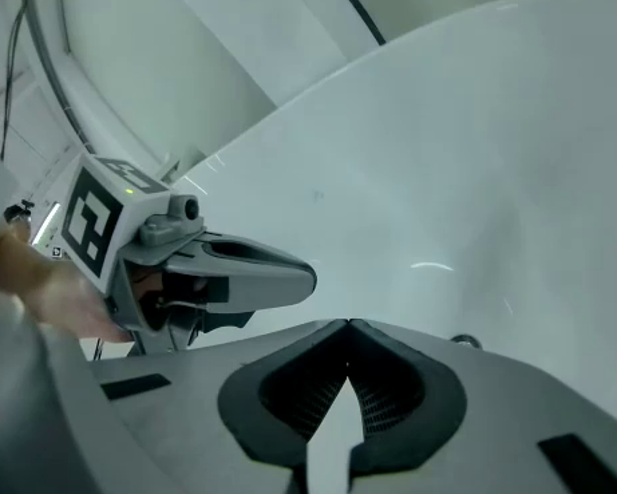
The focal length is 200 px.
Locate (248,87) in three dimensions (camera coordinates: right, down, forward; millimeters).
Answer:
(-224, -520, 559)

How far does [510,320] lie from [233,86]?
3.188ft

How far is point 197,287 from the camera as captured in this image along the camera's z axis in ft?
0.43

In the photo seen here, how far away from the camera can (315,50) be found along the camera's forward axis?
0.811 ft

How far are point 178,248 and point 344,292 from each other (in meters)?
0.41

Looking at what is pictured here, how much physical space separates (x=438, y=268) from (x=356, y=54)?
438 mm

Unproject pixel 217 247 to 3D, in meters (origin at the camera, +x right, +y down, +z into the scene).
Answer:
(-0.076, 0.001, 0.167)

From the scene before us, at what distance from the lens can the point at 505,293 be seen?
0.23m

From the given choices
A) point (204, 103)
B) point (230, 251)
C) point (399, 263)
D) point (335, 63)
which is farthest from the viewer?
point (204, 103)

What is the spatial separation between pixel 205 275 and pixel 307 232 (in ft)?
1.25

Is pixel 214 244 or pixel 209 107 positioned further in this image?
pixel 209 107

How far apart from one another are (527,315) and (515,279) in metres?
0.06

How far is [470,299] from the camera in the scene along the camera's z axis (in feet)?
0.93

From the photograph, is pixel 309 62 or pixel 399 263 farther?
pixel 399 263

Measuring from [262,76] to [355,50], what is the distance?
19.9 centimetres

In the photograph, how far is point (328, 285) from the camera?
1.658 ft

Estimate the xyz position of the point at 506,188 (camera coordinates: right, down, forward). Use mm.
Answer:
(311, -88, 217)

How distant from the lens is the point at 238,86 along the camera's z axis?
0.57 meters

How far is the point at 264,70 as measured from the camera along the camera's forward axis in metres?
0.32

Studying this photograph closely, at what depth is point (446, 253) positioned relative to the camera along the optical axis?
346 mm

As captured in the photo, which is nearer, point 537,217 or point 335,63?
point 537,217

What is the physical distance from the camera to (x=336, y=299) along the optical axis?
490 mm

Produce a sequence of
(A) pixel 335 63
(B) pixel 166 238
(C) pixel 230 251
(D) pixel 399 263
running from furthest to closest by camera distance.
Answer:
(D) pixel 399 263 > (A) pixel 335 63 > (C) pixel 230 251 > (B) pixel 166 238
